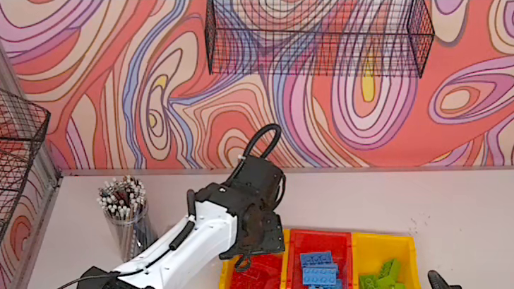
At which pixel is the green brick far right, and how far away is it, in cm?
(372, 285), 101.3 cm
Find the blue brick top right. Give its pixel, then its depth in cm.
(319, 260), 105.0 cm
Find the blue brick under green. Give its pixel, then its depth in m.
(327, 279), 0.998 m
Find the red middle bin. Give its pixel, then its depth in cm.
(301, 241), 106.5 cm
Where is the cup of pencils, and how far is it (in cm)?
(124, 202), 93.9 cm
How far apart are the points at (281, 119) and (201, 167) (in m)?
0.237
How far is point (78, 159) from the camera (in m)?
1.258
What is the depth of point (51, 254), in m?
1.128
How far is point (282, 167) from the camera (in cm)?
128.5
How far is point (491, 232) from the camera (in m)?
1.136
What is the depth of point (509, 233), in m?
1.126
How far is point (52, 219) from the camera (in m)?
1.162
